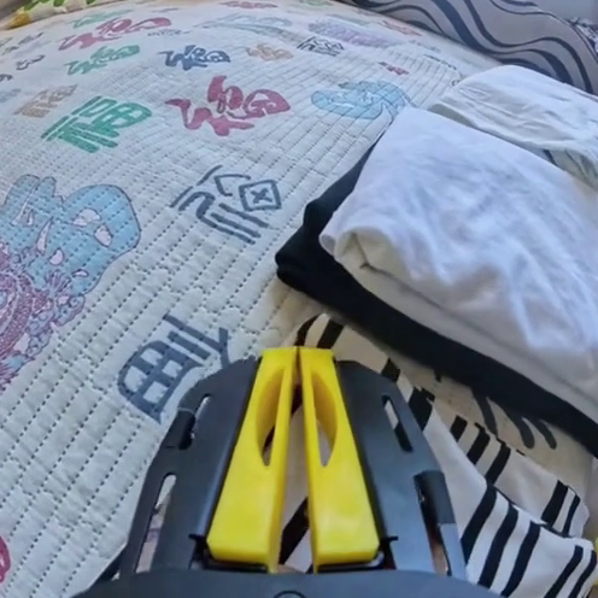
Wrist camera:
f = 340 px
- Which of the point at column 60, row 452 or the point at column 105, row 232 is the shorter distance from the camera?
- It looks like the point at column 60, row 452 is nearer.
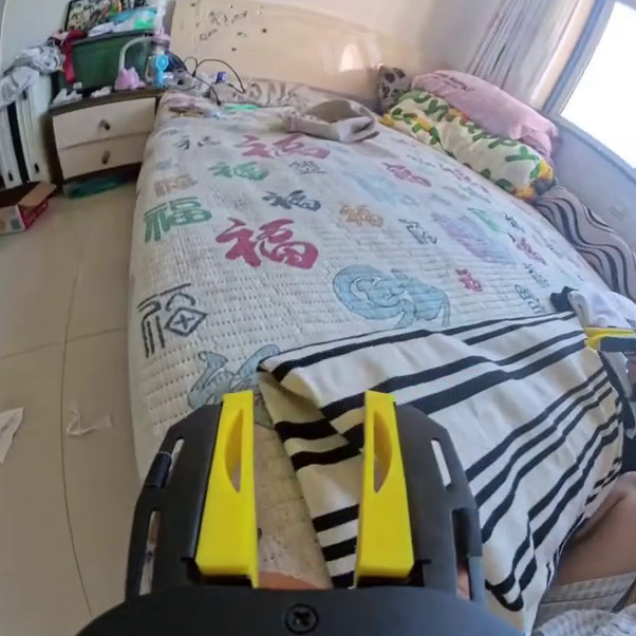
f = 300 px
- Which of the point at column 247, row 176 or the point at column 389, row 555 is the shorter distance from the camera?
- It looks like the point at column 389, row 555 is nearer.
